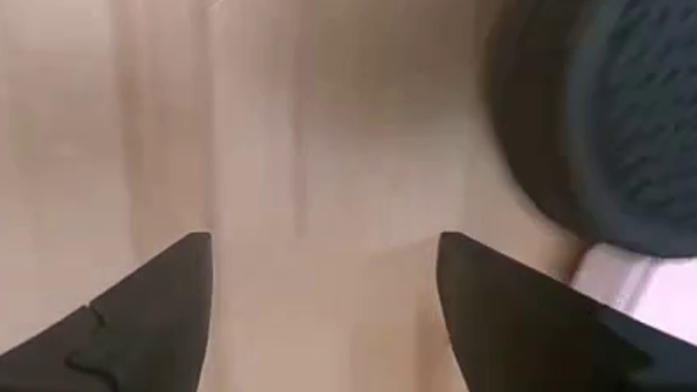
gripper has to go left to reach the black slide near (x=664, y=61)?
A: No B: Yes

A: No

Distance the end effector must still advance to draw even with the black slide near (x=664, y=61) (centimetres)?

1.1 centimeters.

Do the fingers need to come up or go down in the wrist cam's view to aim at the black slide near (x=664, y=61)?
A: up B: down

A: up

